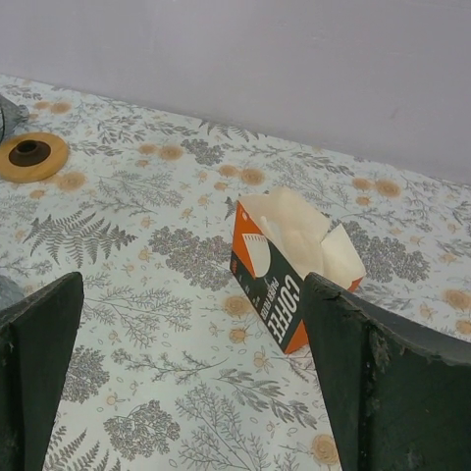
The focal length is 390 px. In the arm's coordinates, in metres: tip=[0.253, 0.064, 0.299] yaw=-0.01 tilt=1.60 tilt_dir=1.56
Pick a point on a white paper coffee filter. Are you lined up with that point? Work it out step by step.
White paper coffee filter: at (300, 225)
Spot straight below the gripper: (188, 452)
Error right in the image: about 0.123 m
Error up in the image: about 0.201 m
Image right, in the arm's axes = (cos(yaw), sin(yaw)) = (cos(-0.01), sin(-0.01)) = (1.000, -0.010)
Image up, in the arm's axes = (-sin(yaw), cos(yaw)) = (0.010, 1.000)
Move = error right * image right + error up * image up = 0.123 * (1.000, -0.010) + 0.201 * (0.010, 1.000) = (0.125, 0.200) m
New position = tip + move = (0.253, 0.064) + (0.125, 0.200) = (0.378, 0.264) m
Distance to move = sqrt(0.125^2 + 0.200^2) = 0.236 m
Lined up (within 0.02 m)? 0.236 >= 0.02, so no
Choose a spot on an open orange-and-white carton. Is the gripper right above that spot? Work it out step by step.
Open orange-and-white carton: at (271, 285)
Spot straight below the gripper: (188, 452)
Error right in the image: about 0.088 m
Error up in the image: about 0.143 m
Image right, in the arm's axes = (cos(yaw), sin(yaw)) = (cos(-0.01), sin(-0.01)) = (1.000, -0.010)
Image up, in the arm's axes = (-sin(yaw), cos(yaw)) = (0.010, 1.000)
Move = error right * image right + error up * image up = 0.088 * (1.000, -0.010) + 0.143 * (0.010, 1.000) = (0.089, 0.142) m
New position = tip + move = (0.253, 0.064) + (0.089, 0.142) = (0.342, 0.206) m
Distance to move = sqrt(0.089^2 + 0.142^2) = 0.168 m
Lined up (within 0.02 m)? 0.168 >= 0.02, so no
